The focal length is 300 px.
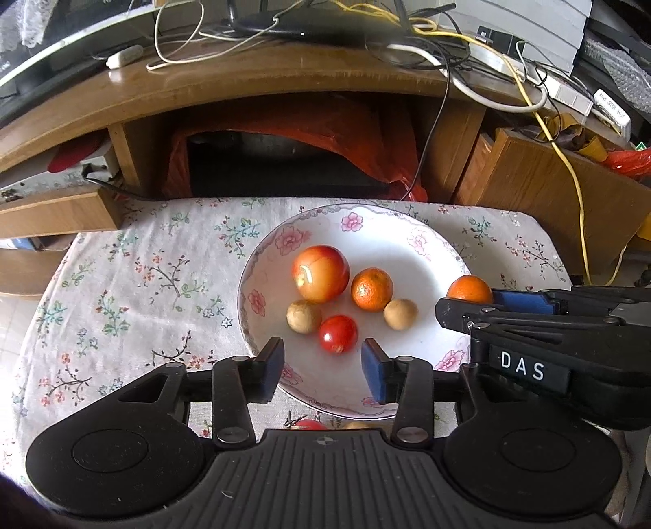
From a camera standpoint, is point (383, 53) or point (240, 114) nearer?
point (383, 53)

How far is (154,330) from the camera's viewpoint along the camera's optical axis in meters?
0.22

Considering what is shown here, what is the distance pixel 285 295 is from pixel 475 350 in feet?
0.50

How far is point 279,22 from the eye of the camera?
11.27 inches

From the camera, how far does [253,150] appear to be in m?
0.37

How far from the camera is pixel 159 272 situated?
0.845ft

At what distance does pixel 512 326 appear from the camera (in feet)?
0.35

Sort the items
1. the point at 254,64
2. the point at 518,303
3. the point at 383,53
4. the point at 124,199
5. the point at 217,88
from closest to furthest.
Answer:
the point at 518,303
the point at 217,88
the point at 254,64
the point at 383,53
the point at 124,199

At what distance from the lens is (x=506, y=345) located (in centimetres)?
10.0

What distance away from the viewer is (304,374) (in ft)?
0.66

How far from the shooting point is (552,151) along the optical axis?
0.831 feet

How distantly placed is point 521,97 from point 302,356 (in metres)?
0.37

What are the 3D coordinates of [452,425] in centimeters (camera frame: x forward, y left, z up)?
(19.0, -9.4, -10.9)

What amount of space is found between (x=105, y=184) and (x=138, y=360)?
0.18 meters

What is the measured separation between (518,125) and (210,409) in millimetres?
425

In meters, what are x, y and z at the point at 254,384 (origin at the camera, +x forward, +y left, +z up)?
(0.102, 0.025, -0.039)

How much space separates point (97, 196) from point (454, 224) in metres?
0.38

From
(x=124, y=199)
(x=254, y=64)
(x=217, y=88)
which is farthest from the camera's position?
(x=124, y=199)

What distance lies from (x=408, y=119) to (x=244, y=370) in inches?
19.04

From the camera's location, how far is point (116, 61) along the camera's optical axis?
285mm

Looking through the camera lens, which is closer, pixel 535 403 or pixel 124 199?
pixel 535 403

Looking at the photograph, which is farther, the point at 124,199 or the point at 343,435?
the point at 124,199

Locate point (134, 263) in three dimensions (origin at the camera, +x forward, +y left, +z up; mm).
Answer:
(260, 188, 12)
